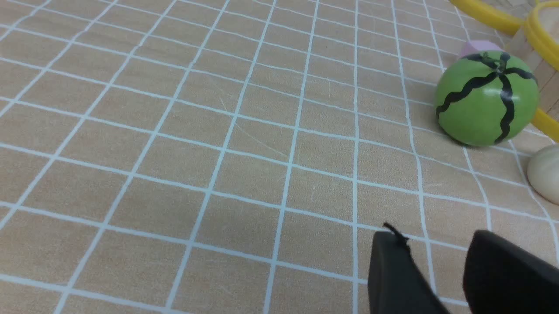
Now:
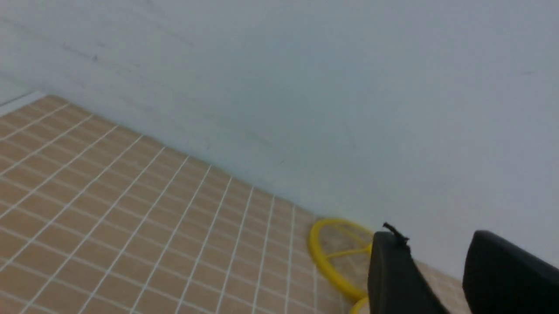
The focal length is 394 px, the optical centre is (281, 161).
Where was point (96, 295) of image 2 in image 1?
[221, 22]
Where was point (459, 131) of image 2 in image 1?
out of view
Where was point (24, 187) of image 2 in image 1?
out of view
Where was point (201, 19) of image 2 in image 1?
out of view
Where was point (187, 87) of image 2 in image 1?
out of view
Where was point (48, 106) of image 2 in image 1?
out of view
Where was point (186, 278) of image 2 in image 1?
[315, 12]
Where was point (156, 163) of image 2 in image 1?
out of view
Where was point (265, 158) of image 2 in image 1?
out of view
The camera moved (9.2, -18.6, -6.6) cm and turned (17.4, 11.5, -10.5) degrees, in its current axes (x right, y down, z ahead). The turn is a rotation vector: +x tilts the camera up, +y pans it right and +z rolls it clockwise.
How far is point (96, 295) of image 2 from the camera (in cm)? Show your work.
Match in image 1: (221, 22)
Lens distortion: small
Without the rotation = (221, 22) rotated by (-17.4, -11.5, 10.5) degrees = (158, 128)
Parallax in y = 128 - 295 = -167 px
Pixels from centre = 128 - 161 = -33 px
Depth = (focal length * move down - pixels from centre * move ahead) / parallax = (394 * (-18.6) - (-33) * (-6.6)) / (-167) = (-7328.4 - 217.8) / (-167) = -7546.2 / (-167) = 45.2 cm
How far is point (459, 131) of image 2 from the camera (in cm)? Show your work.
Match in image 1: out of view, so can't triangulate
Depth by eye: about 73.6 cm
